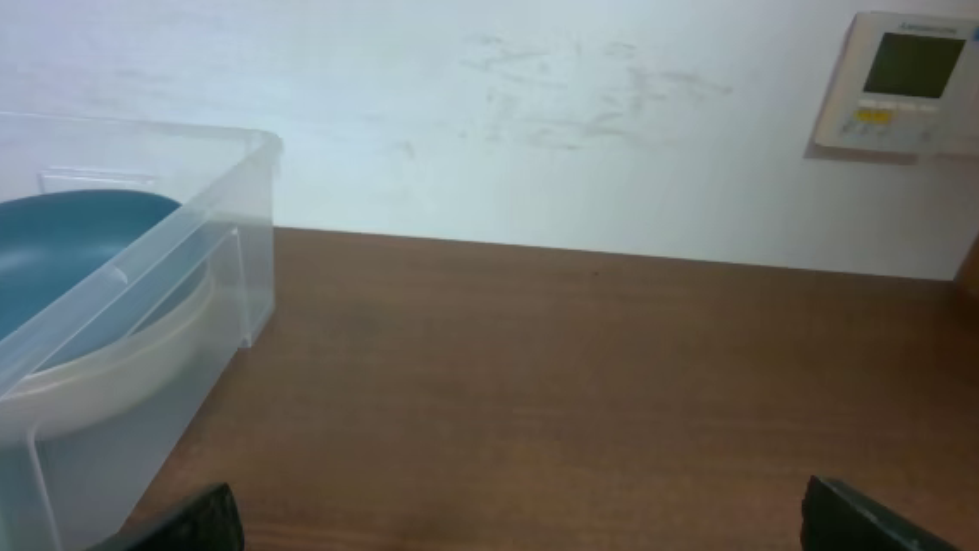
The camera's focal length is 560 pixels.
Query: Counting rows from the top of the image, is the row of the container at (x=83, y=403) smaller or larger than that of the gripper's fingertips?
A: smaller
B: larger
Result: A
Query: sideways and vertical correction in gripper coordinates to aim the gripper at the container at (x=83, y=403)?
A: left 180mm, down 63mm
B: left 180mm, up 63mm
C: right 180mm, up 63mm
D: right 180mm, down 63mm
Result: A
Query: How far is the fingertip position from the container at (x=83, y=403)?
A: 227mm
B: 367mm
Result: A
